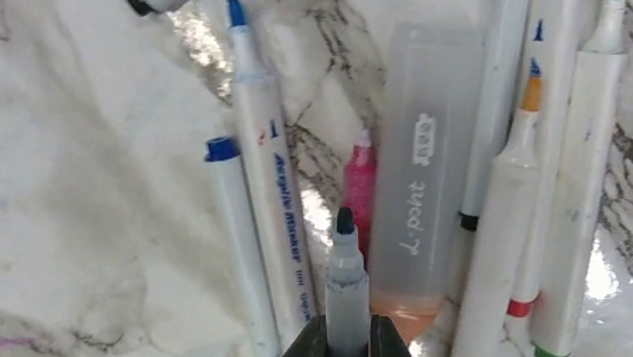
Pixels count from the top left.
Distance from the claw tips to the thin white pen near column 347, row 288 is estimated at 32 mm.
